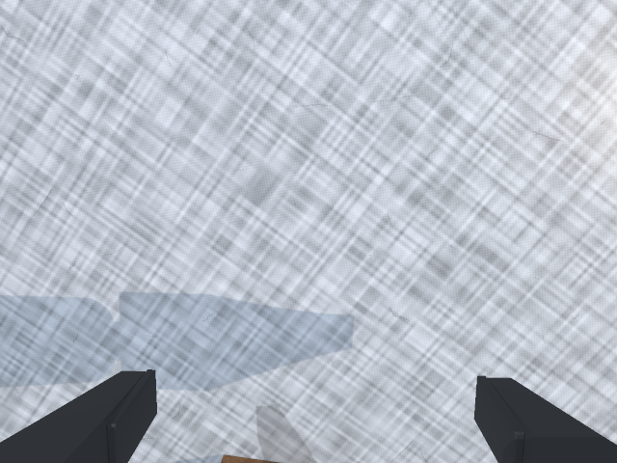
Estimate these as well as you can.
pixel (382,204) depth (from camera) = 19.3 cm.
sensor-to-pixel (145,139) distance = 19.4 cm.
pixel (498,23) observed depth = 17.6 cm.
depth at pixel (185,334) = 21.1 cm.
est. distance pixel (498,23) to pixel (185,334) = 16.5 cm.
